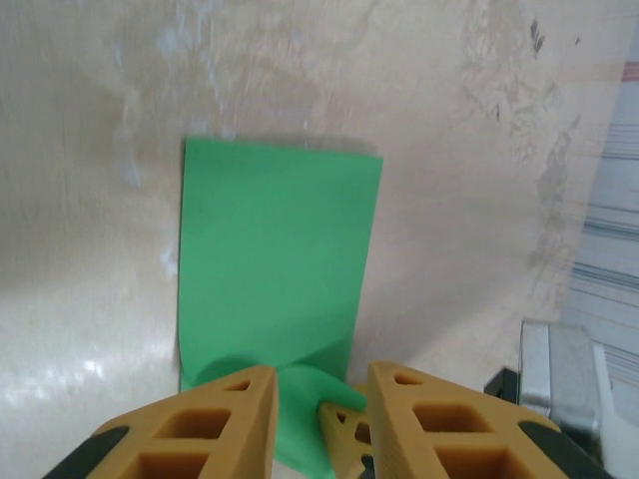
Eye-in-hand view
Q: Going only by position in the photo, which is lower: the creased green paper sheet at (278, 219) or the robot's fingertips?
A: the robot's fingertips
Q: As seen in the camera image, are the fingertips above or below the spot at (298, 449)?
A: above
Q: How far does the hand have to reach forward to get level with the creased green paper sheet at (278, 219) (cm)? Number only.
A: 7.5
